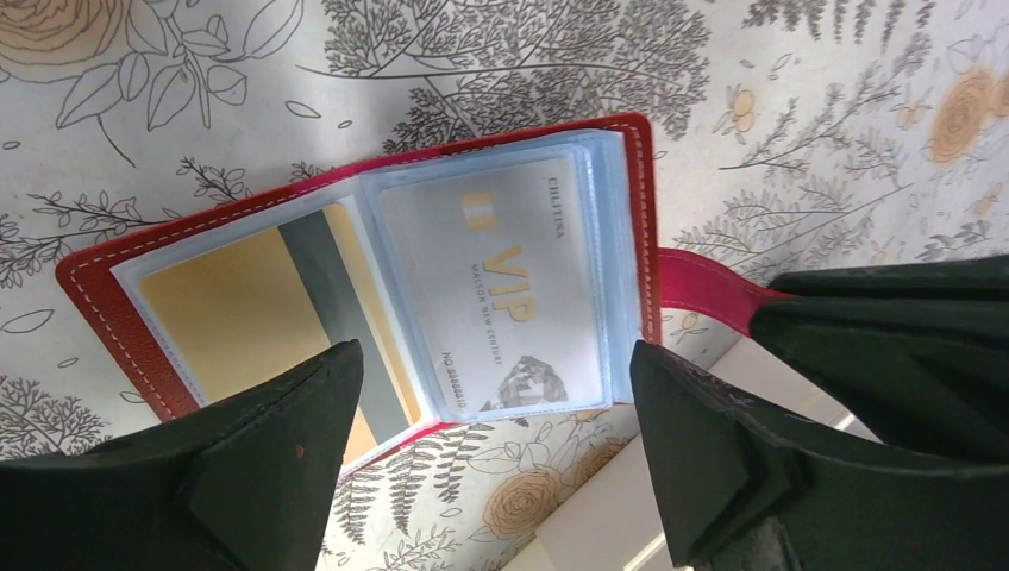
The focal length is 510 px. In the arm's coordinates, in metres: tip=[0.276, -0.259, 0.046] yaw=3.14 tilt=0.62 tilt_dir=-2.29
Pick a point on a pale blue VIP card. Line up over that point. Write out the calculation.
Pale blue VIP card: at (500, 286)
Going straight down, the gripper lands at: (482, 335)
Gap right in the image ≈ 0.005 m
Gap up in the image ≈ 0.017 m
Image right, in the arm's axes = (cos(yaw), sin(yaw)) = (cos(3.14), sin(3.14)) = (-1.000, 0.002)
Image up, in the arm's axes = (-sin(yaw), cos(yaw)) = (-0.002, -1.000)
Move = gap right · image right + gap up · image up = 0.005 · (-1.000, 0.002) + 0.017 · (-0.002, -1.000) = (-0.005, -0.017) m
Goal = tip + move = (0.276, -0.259) + (-0.005, -0.017) = (0.271, -0.276) m
Length of the move = √((-0.005)² + (-0.017)²) = 0.018 m
Lined up before moving (within 0.02 m)? 0.018 < 0.02, so yes
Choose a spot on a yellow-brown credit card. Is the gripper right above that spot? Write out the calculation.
Yellow-brown credit card: at (226, 315)
Going straight down, the gripper lands at: (482, 335)
Gap right in the image ≈ -0.069 m
Gap up in the image ≈ 0.015 m
Image right, in the arm's axes = (cos(yaw), sin(yaw)) = (cos(3.14), sin(3.14)) = (-1.000, 0.002)
Image up, in the arm's axes = (-sin(yaw), cos(yaw)) = (-0.002, -1.000)
Move = gap right · image right + gap up · image up = -0.069 · (-1.000, 0.002) + 0.015 · (-0.002, -1.000) = (0.069, -0.015) m
Goal = tip + move = (0.276, -0.259) + (0.069, -0.015) = (0.345, -0.274) m
Length of the move = √(0.069² + (-0.015)²) = 0.071 m
Lined up (within 0.02 m)? 0.071 ≥ 0.02, so no
